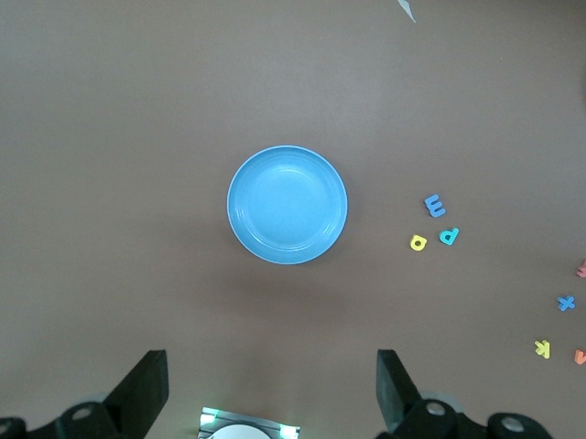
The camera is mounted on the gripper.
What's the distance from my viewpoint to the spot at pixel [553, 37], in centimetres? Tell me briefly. The spot at pixel [553, 37] sits 54.5 centimetres from the camera.
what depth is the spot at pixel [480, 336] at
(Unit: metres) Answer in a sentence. Looking through the camera, the spot at pixel [480, 336] is about 0.646 metres away.
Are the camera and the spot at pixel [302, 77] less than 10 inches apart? nope
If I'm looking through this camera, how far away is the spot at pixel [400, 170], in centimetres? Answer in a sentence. The z-distance from the camera to the spot at pixel [400, 170] is 59.2 centimetres.
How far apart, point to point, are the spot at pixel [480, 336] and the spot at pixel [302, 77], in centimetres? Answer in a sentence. The actual distance between the spot at pixel [480, 336] and the spot at pixel [302, 77] is close to 55.5 centimetres.
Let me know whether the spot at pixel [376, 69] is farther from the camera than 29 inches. nope
